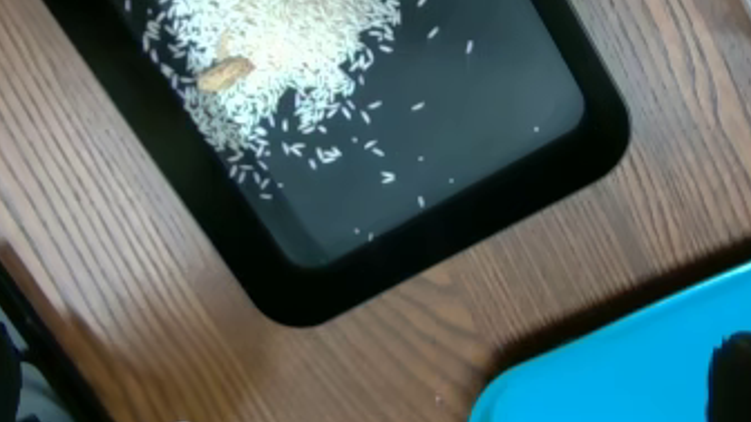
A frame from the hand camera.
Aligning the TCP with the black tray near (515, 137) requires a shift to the right.
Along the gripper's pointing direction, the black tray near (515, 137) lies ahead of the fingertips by 23.5 centimetres.
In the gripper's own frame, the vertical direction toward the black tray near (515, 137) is down.
